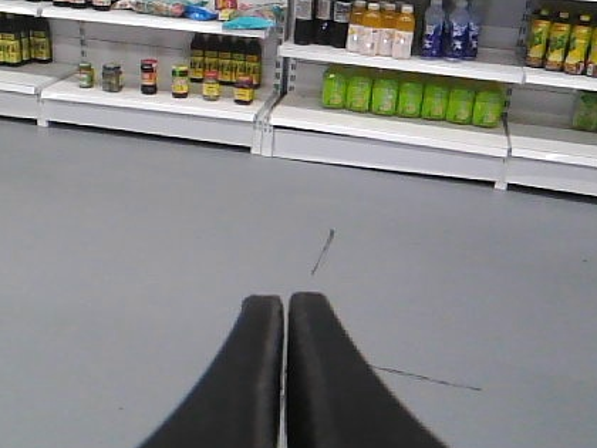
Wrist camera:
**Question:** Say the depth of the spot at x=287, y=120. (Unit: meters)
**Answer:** Roughly 2.666 meters

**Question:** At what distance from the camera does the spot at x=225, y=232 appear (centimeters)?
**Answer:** Roughly 214.2 centimeters

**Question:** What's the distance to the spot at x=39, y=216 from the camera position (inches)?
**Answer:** Roughly 84.5 inches

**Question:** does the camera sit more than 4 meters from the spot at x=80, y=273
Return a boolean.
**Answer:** False

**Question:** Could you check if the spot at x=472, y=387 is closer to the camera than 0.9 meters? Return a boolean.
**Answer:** False

